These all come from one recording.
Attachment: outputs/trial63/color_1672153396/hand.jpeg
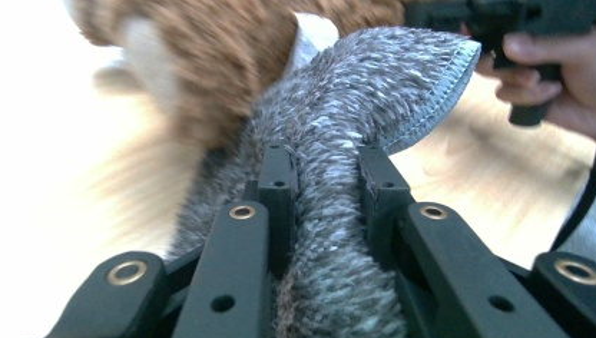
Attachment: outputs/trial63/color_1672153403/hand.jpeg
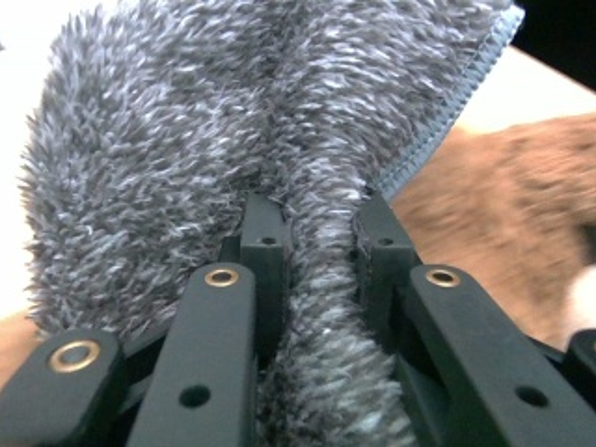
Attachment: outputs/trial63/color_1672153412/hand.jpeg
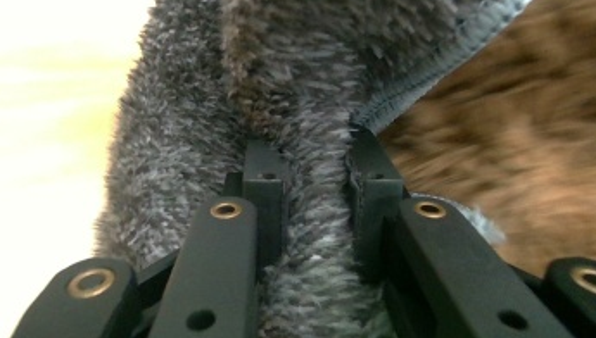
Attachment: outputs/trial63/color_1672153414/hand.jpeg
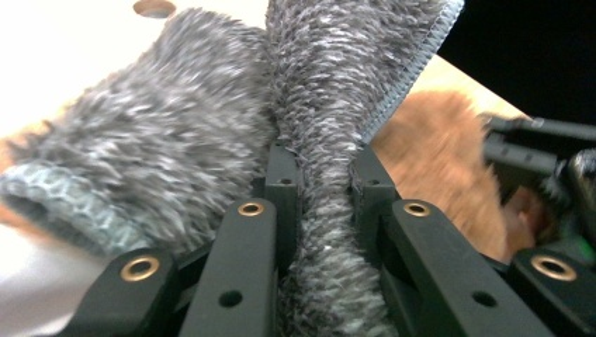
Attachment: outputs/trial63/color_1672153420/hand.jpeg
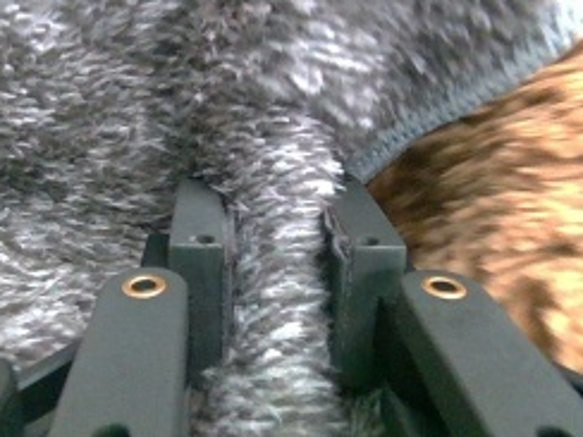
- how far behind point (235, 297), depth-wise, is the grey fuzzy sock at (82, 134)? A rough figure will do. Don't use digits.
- three centimetres
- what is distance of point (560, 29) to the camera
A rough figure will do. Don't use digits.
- nine centimetres
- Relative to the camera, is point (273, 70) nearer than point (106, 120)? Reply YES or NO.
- YES
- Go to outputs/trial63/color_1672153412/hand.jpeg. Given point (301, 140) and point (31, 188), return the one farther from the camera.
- point (31, 188)
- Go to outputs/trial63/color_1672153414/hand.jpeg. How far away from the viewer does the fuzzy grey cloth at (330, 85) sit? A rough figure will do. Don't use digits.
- ten centimetres
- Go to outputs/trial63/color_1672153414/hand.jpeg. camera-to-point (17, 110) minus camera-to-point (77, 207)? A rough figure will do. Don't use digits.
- fifteen centimetres
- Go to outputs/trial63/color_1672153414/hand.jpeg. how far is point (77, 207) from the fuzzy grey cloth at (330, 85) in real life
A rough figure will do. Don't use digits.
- eight centimetres
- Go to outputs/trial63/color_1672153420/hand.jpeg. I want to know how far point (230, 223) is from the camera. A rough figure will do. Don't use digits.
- nine centimetres
